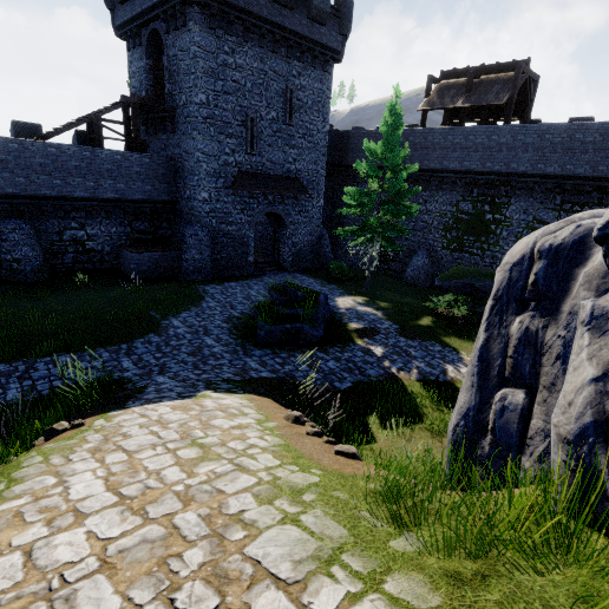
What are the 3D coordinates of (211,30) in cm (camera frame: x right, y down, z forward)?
(-468, -1407, 2111)

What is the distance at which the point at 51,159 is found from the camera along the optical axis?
2076 cm

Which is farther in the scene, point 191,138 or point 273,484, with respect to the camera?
point 191,138

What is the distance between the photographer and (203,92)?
2163 cm

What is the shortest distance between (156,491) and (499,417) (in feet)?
12.4

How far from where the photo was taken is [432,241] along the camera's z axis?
27259 millimetres

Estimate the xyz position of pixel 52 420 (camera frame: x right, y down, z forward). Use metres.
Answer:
(-4.86, 2.29, 7.57)

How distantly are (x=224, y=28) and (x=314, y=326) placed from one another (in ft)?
57.2

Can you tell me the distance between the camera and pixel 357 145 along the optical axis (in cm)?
3078

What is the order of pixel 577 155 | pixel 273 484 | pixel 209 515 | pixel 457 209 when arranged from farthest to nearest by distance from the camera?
pixel 457 209, pixel 577 155, pixel 273 484, pixel 209 515

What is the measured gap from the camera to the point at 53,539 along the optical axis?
2.61 metres

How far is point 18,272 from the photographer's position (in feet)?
66.4

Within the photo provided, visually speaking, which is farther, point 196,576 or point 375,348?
point 375,348

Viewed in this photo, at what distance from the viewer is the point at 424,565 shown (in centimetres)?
206

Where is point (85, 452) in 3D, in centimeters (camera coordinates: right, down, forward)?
(-244, 167, 431)

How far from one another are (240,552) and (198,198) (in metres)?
22.9

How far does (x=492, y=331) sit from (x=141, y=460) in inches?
183

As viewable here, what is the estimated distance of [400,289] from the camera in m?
25.1

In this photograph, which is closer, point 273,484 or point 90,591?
point 90,591

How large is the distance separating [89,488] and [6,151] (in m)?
22.0

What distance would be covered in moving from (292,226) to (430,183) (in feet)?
33.6

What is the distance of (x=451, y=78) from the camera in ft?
86.7

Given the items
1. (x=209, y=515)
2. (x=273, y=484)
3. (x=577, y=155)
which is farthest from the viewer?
(x=577, y=155)
